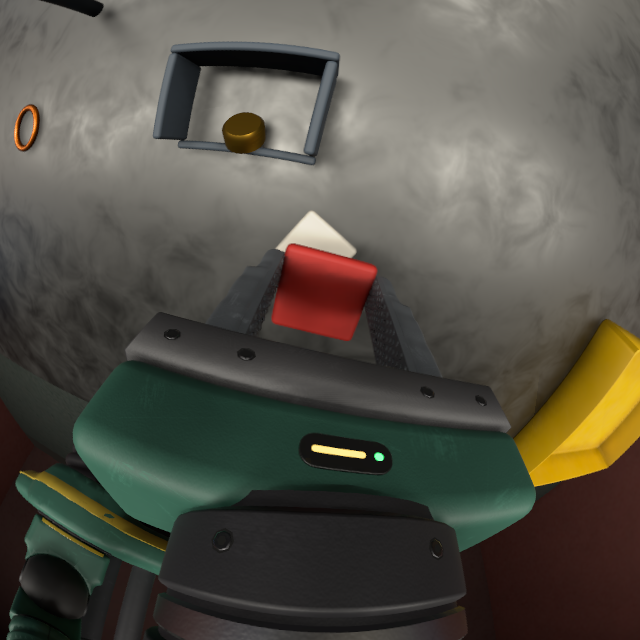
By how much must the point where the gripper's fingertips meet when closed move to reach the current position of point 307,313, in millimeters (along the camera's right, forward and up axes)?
(-13, 7, -22)

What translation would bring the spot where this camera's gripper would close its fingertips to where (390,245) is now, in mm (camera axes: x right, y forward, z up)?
(65, 79, 46)

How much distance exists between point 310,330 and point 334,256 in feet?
0.183

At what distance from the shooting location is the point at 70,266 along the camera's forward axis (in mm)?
280

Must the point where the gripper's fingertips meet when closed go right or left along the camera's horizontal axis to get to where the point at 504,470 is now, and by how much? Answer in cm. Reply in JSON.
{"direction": "right", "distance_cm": 4.2}

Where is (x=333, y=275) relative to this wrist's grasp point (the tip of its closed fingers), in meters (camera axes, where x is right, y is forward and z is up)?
(0.004, -0.008, 0.001)

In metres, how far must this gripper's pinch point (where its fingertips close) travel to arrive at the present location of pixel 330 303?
0.016

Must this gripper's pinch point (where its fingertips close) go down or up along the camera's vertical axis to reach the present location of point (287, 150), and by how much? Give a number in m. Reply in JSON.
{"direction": "up", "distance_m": 0.124}

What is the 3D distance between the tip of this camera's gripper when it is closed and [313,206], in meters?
0.100

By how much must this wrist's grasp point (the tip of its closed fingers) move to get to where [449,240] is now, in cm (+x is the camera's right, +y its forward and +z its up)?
(12.6, 7.2, 5.3)

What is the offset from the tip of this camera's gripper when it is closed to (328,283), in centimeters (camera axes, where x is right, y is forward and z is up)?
(0.1, -0.5, -0.3)

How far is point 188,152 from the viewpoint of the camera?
21.7 cm

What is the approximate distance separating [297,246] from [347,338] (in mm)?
74

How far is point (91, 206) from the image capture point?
9.41 inches

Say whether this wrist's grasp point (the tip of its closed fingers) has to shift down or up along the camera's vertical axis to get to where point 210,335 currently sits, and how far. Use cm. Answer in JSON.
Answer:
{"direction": "down", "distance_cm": 3.1}

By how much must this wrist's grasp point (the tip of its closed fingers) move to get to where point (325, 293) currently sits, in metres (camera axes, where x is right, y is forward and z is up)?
(-0.001, -0.001, -0.009)

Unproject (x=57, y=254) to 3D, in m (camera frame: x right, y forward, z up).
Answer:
(-0.372, 0.269, 0.093)

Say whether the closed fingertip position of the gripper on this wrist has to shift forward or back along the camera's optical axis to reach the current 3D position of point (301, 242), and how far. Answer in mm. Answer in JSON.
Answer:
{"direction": "forward", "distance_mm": 71}

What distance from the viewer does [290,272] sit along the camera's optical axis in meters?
0.176

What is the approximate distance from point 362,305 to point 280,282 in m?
0.056
